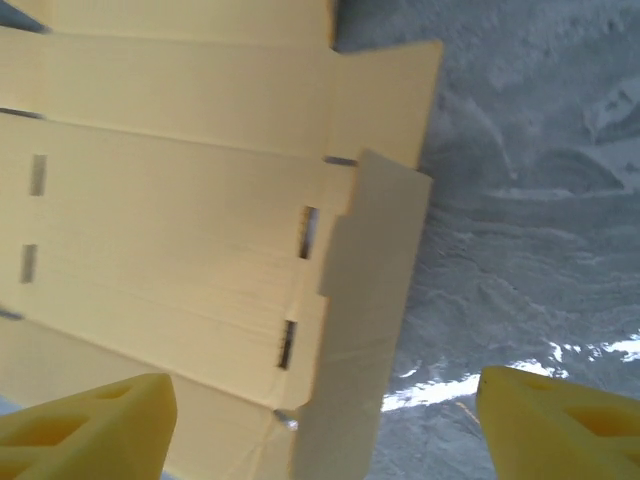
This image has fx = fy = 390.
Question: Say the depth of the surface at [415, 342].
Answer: About 149 mm

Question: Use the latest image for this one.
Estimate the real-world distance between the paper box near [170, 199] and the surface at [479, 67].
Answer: About 134 mm

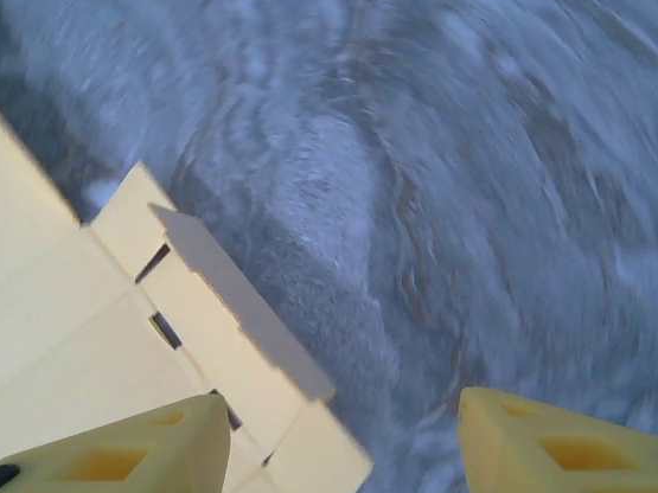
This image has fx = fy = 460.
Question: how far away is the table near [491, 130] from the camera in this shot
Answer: About 257 mm

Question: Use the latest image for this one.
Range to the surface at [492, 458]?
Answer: About 76 mm

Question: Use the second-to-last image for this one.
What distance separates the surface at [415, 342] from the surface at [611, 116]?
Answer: About 98 mm

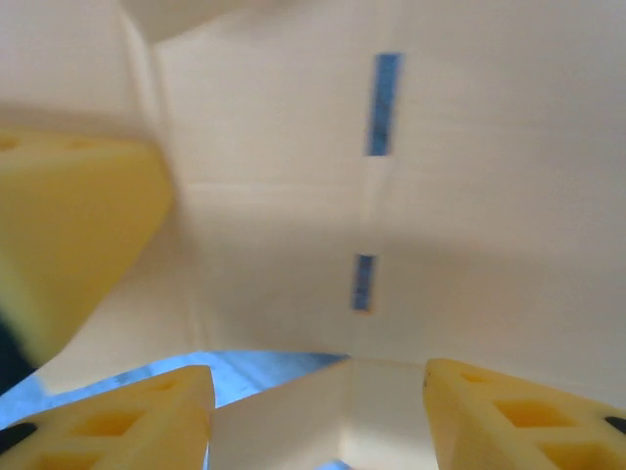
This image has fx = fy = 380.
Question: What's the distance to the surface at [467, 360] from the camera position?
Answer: About 109 mm

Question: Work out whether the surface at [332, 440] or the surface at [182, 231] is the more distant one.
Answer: The surface at [332, 440]

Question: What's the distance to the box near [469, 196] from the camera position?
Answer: About 89 mm

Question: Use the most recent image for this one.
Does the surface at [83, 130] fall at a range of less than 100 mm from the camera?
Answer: Yes

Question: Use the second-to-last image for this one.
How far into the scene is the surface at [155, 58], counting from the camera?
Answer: About 252 mm

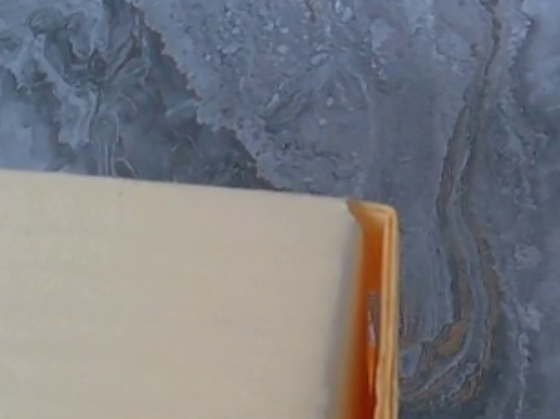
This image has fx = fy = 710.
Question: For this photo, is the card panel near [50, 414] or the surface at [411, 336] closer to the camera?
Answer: The card panel near [50, 414]

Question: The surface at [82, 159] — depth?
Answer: About 270 mm

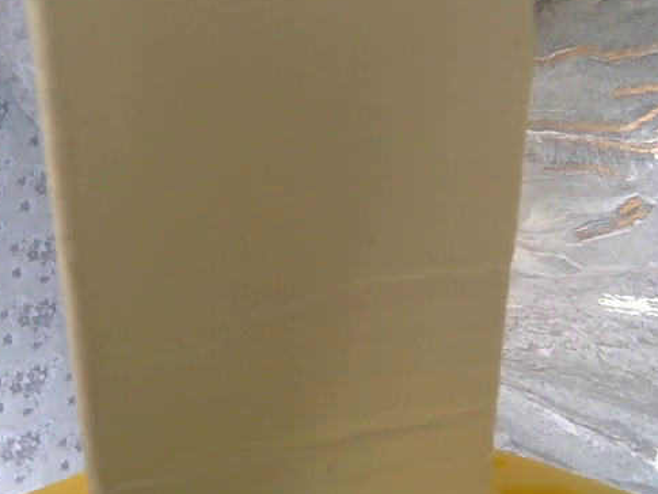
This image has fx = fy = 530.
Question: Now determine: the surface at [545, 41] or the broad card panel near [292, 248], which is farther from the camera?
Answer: The surface at [545, 41]

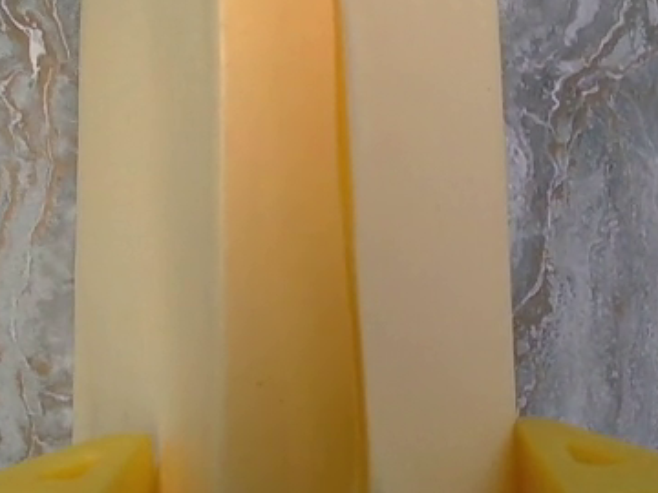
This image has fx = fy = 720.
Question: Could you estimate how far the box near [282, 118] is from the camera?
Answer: About 73 mm

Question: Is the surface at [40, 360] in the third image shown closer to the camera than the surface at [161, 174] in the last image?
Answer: Yes

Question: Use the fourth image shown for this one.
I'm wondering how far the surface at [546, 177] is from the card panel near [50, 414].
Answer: About 147 mm

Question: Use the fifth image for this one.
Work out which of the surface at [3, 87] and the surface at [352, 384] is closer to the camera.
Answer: The surface at [352, 384]

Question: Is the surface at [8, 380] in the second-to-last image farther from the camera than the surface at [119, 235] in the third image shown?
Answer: Yes

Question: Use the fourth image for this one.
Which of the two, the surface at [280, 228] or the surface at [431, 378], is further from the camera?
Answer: The surface at [431, 378]

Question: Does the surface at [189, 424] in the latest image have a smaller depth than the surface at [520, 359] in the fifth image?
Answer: Yes

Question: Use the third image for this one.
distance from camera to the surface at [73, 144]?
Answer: About 69 mm

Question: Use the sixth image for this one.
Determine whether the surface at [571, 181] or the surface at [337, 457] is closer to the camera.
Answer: The surface at [337, 457]

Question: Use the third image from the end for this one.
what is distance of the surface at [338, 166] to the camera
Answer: About 208 mm

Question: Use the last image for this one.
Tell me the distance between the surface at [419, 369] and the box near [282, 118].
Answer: About 31 mm

